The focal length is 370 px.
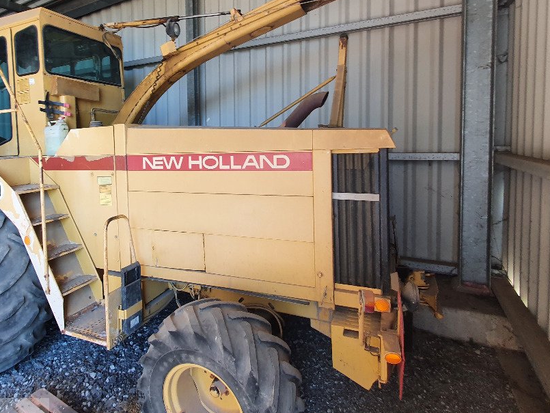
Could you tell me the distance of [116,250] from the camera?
9.34 feet

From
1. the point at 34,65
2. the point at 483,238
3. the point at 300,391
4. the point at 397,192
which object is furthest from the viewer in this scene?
the point at 397,192

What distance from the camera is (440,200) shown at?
15.4 ft

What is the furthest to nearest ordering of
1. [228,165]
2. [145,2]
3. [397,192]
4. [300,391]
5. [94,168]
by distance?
[145,2] > [397,192] > [94,168] > [228,165] > [300,391]

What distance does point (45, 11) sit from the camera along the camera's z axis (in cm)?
343

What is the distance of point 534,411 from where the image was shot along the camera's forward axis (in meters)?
2.74

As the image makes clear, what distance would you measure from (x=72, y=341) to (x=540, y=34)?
5242mm

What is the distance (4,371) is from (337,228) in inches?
128

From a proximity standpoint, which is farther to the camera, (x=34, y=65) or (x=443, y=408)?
(x=34, y=65)

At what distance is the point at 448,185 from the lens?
182 inches

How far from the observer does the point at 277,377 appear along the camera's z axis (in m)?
1.90

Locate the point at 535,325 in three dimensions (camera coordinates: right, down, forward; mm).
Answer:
(2233, 1024, 3112)

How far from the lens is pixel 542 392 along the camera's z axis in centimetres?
294

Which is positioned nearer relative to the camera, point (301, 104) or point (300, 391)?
point (300, 391)

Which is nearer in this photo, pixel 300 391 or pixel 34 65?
pixel 300 391

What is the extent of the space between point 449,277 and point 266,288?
10.8ft

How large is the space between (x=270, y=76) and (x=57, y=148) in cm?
346

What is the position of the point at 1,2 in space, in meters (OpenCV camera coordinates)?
(-4.81, -3.57, 6.73)

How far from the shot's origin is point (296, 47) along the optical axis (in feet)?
18.0

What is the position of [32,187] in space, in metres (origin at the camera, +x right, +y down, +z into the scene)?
(-1.90, -0.15, 2.93)

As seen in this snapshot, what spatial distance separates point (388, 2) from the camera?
4.82 metres

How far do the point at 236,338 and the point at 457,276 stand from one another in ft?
11.4

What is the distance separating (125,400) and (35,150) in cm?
238
